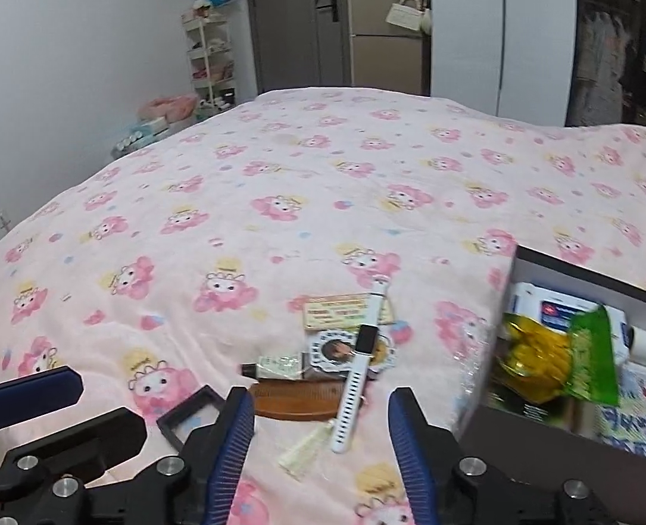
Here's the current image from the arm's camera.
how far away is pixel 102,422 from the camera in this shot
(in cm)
9.7 centimeters.

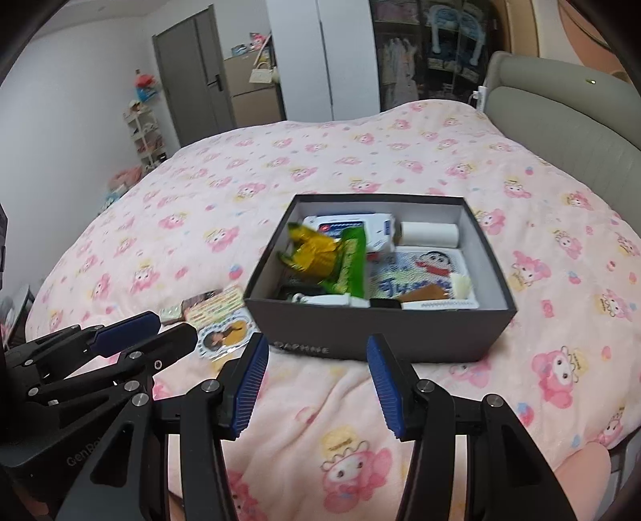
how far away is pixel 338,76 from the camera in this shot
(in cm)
146.0 centimeters.

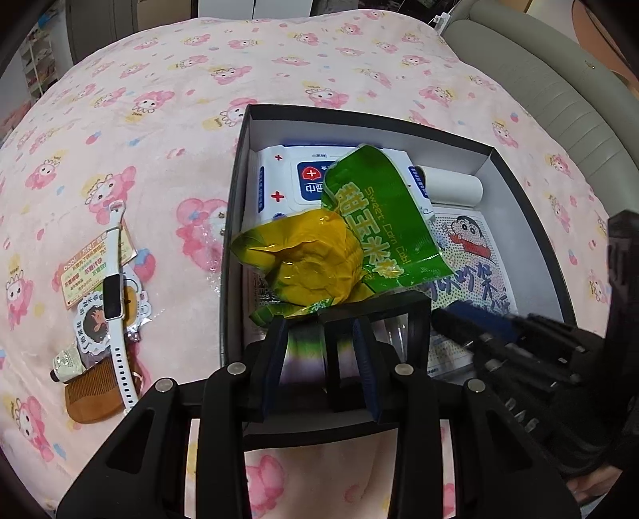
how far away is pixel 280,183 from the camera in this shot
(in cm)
19.1 centimeters.

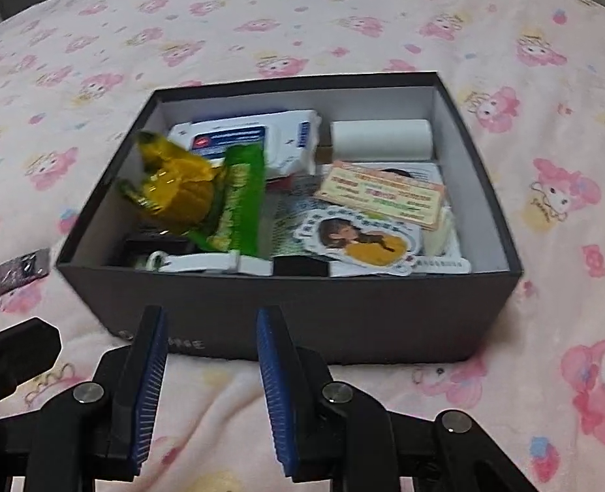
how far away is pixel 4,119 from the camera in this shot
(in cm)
54.7 centimeters.

